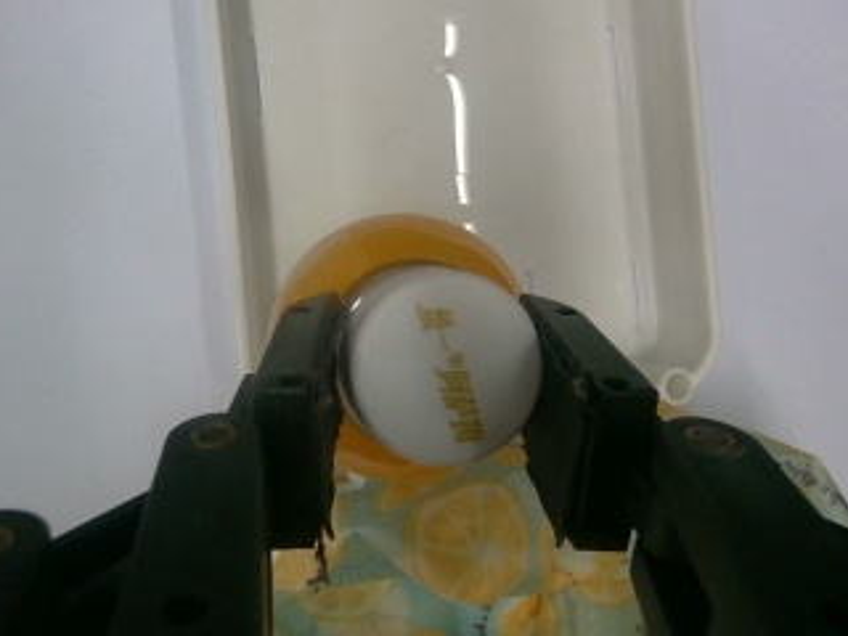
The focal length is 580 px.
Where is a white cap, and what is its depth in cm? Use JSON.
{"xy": [443, 359], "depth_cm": 9.1}
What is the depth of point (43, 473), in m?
0.247
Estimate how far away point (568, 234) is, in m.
0.279
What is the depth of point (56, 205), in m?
0.245
